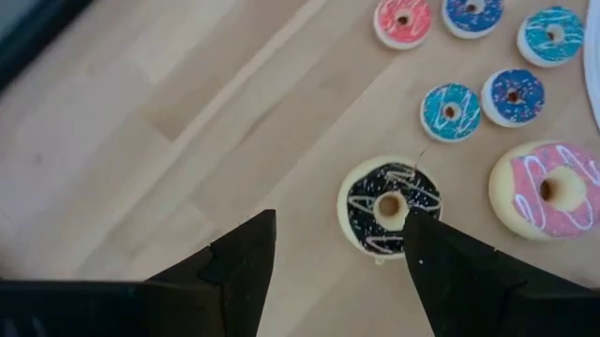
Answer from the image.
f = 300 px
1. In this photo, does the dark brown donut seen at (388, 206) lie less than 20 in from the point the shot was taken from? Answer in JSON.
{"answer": true}
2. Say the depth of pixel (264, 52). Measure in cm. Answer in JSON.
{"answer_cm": 26.7}
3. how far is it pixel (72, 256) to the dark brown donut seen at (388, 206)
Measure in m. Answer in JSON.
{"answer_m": 0.266}
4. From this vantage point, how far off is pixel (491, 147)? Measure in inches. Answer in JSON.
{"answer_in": 10.3}
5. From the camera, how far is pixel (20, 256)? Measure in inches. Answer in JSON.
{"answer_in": 9.9}
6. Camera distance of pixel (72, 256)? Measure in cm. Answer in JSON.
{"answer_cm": 25.3}
